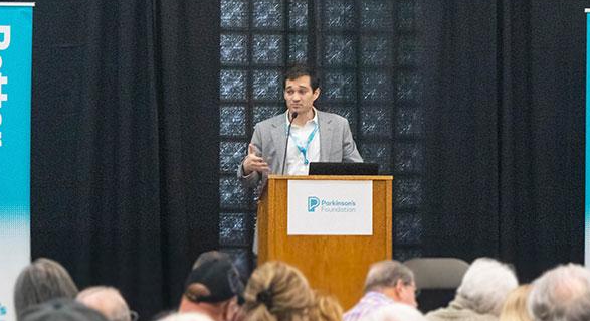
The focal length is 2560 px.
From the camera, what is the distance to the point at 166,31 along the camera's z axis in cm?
1701

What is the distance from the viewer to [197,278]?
8.91 metres

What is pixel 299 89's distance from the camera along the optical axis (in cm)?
1511

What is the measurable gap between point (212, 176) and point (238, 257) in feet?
2.03

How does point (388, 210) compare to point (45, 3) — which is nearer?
point (388, 210)

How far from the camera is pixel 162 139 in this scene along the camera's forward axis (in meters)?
17.2

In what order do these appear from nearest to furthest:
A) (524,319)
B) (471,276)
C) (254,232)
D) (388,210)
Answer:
(524,319) → (471,276) → (388,210) → (254,232)

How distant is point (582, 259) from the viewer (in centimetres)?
1788

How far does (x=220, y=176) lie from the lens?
17.4 meters

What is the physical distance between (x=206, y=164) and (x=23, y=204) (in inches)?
77.5

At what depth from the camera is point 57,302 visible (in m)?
4.34

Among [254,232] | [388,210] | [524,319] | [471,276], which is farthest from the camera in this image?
[254,232]

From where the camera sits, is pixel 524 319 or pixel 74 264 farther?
pixel 74 264

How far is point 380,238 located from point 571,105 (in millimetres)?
4630

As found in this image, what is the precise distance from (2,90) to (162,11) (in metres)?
1.92

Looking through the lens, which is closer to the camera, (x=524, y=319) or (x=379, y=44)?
(x=524, y=319)

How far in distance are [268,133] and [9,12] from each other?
172cm

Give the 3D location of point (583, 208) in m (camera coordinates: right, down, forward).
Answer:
(2.01, 0.34, 17.78)

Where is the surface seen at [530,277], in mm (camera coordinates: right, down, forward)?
(1636, 811, 17775)

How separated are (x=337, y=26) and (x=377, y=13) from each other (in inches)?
12.1

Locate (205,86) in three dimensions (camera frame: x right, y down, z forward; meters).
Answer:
(-0.60, -0.50, 17.16)

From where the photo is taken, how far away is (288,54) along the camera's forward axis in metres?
17.4

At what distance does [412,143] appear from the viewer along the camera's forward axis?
17491 millimetres
